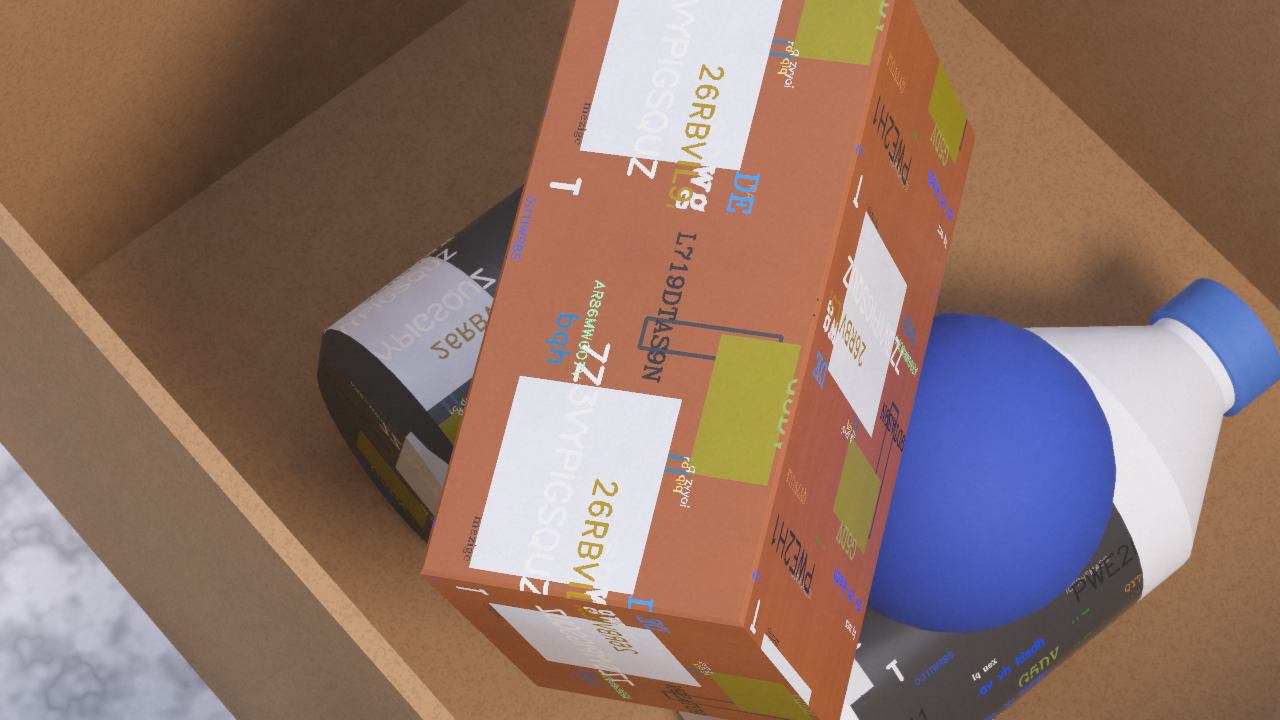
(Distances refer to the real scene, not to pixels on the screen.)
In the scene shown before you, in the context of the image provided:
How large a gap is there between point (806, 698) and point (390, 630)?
0.19 meters

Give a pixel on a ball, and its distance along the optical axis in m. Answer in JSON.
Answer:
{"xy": [993, 481], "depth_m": 0.773}

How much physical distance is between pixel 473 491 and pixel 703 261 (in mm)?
60

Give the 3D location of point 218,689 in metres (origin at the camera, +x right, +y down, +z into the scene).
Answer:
(-0.097, 0.076, 0.888)

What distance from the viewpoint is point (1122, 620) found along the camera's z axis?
2.948 feet

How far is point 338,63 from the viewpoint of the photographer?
954mm

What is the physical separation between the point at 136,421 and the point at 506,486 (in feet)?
0.30

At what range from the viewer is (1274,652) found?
0.90 meters

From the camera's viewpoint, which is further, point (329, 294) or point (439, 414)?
point (329, 294)

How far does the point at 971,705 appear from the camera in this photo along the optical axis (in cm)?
84.2

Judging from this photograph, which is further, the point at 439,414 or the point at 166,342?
the point at 166,342

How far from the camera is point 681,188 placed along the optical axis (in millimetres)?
723

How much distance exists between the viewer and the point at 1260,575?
2.963 feet

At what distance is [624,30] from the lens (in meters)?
0.74

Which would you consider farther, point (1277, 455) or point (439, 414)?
point (1277, 455)

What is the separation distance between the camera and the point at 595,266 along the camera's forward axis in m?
0.72

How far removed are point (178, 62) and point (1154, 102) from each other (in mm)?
230

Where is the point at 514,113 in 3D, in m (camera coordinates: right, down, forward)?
(-0.031, -0.061, 0.962)
